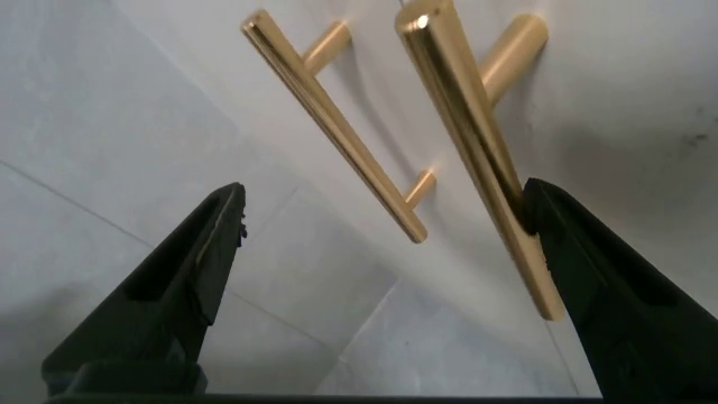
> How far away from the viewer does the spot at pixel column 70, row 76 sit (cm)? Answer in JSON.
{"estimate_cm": 38.8}
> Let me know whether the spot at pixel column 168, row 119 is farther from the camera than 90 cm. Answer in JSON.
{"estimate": false}
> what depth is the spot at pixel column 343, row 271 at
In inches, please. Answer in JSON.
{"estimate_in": 27.4}
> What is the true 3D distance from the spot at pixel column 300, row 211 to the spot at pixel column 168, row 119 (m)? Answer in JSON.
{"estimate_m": 0.233}
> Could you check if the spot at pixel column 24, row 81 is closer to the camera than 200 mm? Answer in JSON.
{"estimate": false}
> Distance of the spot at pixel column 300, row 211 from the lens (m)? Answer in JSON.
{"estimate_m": 0.598}
